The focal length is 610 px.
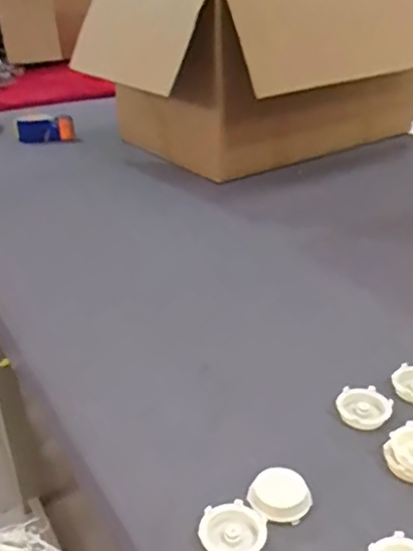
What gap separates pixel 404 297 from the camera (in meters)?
1.34

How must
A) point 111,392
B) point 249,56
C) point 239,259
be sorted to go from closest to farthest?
point 249,56 < point 239,259 < point 111,392

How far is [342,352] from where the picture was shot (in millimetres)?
1354

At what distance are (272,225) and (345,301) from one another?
24.6 centimetres

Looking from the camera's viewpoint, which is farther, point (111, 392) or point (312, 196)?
point (111, 392)

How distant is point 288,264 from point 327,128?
12.88 inches

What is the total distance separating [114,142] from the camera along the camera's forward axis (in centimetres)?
166.3

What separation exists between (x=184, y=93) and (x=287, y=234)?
34.8cm

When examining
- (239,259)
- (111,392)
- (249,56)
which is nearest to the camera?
(249,56)

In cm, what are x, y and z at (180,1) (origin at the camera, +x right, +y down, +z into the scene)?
(-6.4, -65.9, 153.3)

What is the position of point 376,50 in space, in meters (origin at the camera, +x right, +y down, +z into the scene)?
(0.348, -0.457, 1.298)

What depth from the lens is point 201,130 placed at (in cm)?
130.7

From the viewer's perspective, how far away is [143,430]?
146.3 centimetres

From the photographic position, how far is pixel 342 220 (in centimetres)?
125.5

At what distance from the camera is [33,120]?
5.365ft

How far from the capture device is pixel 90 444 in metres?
1.54

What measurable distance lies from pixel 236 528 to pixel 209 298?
853 millimetres

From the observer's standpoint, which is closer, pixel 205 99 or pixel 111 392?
pixel 205 99

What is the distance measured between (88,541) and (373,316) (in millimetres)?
858

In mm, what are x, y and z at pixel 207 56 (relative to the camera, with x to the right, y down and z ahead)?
(1, -411, 1190)

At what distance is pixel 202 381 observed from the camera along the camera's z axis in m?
1.41

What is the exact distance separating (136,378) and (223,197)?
0.51m
